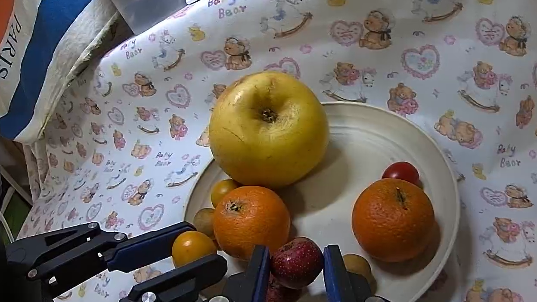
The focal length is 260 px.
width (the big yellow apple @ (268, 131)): 80 millimeters
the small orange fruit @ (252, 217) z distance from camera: 152 millimeters
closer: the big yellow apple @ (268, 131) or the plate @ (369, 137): The big yellow apple
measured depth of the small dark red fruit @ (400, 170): 170 millimeters
